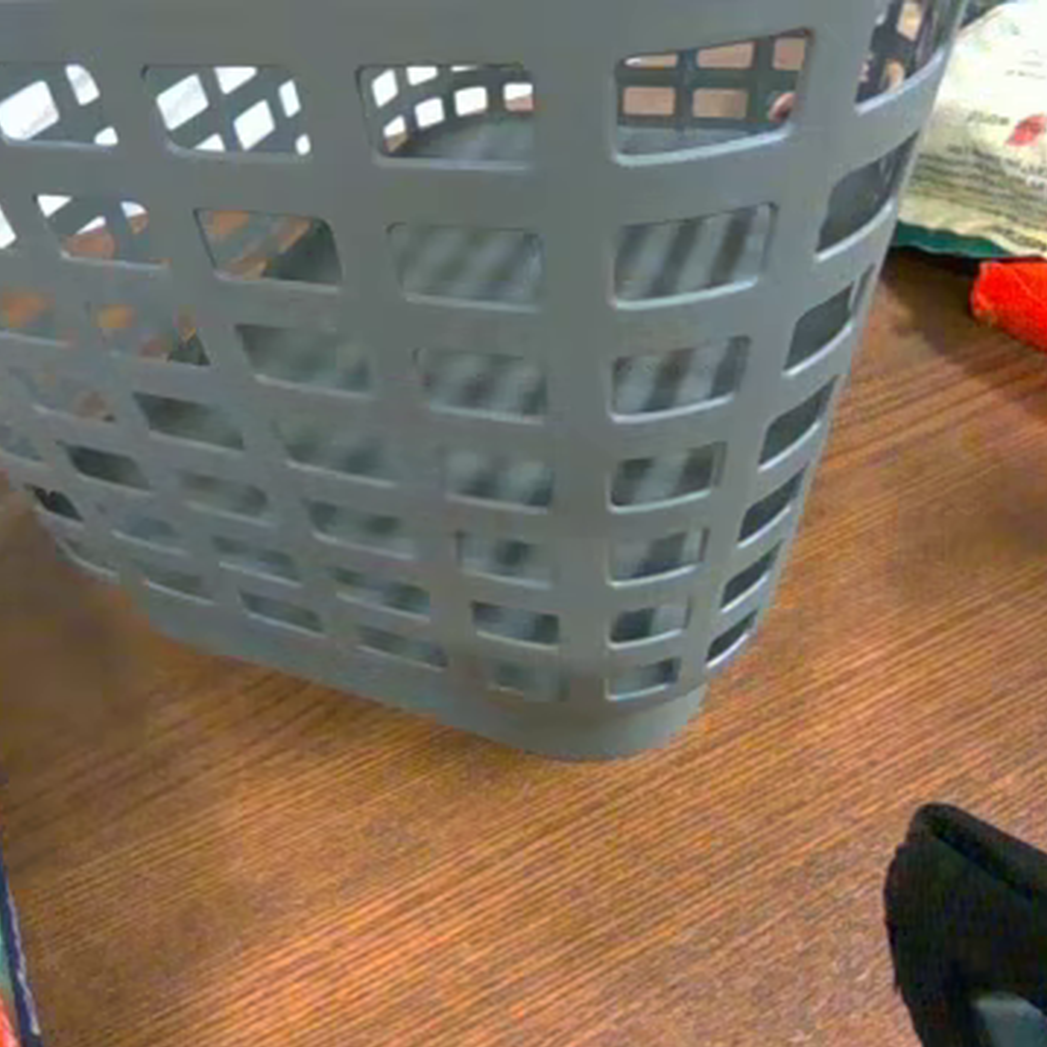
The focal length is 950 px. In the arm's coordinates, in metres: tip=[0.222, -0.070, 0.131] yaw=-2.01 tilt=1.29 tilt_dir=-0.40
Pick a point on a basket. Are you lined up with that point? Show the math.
Basket: at (375, 282)
Where the gripper would land if lowered straight down: below the image
Error right in the image ~ -0.007 m
Error up in the image ~ 0.092 m
Image right, in the arm's axes = (cos(yaw), sin(yaw)) = (cos(-2.01), sin(-2.01)) = (-0.425, -0.905)
Image up, in the arm's axes = (-sin(yaw), cos(yaw)) = (0.905, -0.425)
Move = error right * image right + error up * image up = -0.007 * (-0.425, -0.905) + 0.092 * (0.905, -0.425) = (0.086, -0.033) m
New position = tip + move = (0.222, -0.070) + (0.086, -0.033) = (0.308, -0.103) m
Distance to move = sqrt(0.086**2 + (-0.033)**2) = 0.092 m
Lined up (within 0.02 m)? 0.092 >= 0.02, so no
